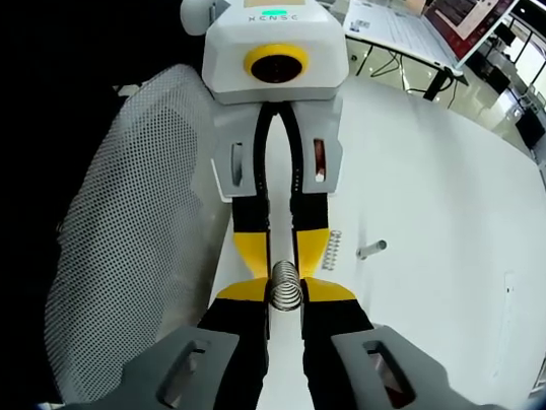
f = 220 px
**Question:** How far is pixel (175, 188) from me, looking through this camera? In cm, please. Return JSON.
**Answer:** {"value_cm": 22}

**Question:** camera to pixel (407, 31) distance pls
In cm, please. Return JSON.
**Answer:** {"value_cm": 29}

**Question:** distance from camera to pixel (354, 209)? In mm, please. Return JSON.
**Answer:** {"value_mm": 292}

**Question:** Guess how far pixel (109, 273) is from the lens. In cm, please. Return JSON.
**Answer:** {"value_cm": 15}

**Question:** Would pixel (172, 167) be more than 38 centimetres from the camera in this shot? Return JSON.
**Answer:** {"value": false}

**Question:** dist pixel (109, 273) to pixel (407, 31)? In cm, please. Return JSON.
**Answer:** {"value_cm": 65}

